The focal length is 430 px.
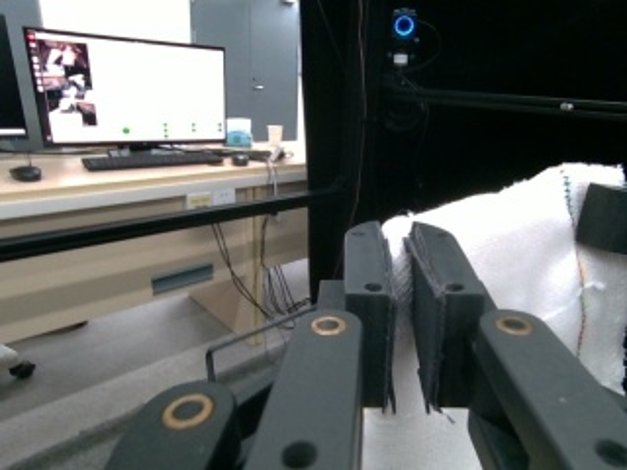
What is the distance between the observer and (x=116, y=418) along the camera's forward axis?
1406 millimetres

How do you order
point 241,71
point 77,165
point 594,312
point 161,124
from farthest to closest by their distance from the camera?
point 241,71
point 161,124
point 77,165
point 594,312

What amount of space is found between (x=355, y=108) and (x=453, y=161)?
338mm

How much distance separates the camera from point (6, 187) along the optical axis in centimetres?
116.5

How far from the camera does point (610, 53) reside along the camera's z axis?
86.3 cm

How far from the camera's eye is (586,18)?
88.9 cm

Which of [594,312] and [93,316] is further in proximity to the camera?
[93,316]

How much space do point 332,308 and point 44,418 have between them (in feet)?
5.46

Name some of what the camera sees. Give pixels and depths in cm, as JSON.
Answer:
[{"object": "towel", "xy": [526, 255], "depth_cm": 14.3}]

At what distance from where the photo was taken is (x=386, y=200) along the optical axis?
4.708 feet

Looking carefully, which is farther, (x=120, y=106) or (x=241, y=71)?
(x=241, y=71)

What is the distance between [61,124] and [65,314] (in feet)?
2.04

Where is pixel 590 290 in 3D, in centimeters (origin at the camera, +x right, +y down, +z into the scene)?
(10.9, 2.2, 15.7)

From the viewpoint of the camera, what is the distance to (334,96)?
1.30m

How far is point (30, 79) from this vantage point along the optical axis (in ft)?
4.55

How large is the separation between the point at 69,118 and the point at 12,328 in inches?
26.73

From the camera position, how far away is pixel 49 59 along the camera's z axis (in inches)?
54.70

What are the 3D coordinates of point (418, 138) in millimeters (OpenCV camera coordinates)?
(335, -309, 1329)
